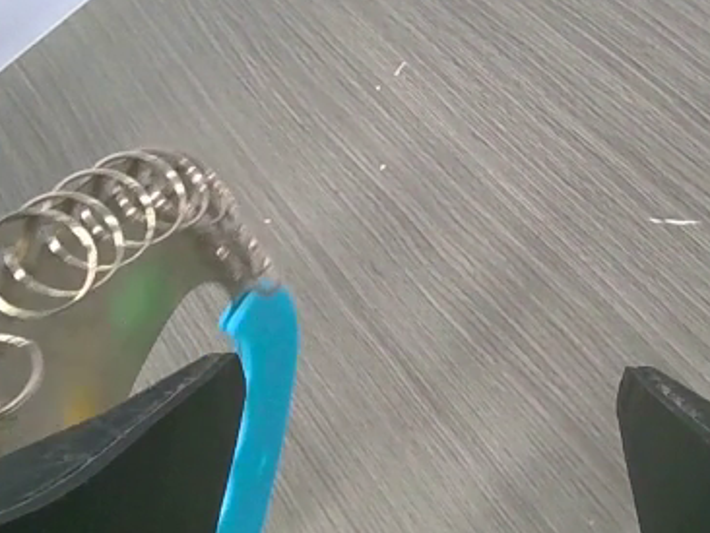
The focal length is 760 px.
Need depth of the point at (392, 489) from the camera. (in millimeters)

I'd say 350 millimeters.

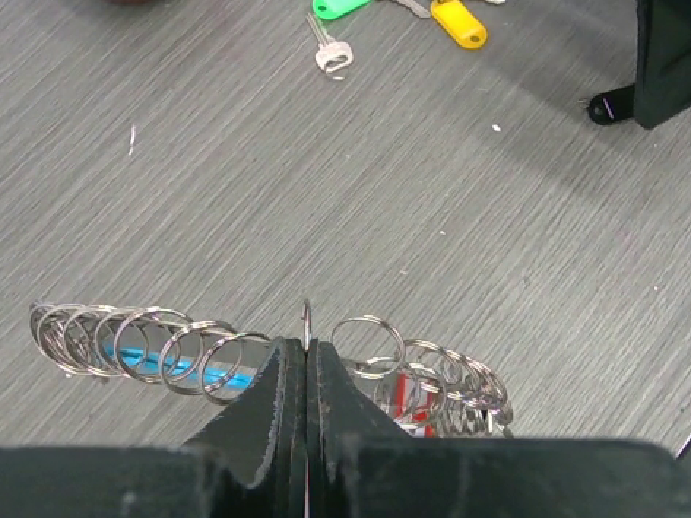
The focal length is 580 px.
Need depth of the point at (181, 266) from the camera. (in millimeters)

I'd say 350 millimeters.

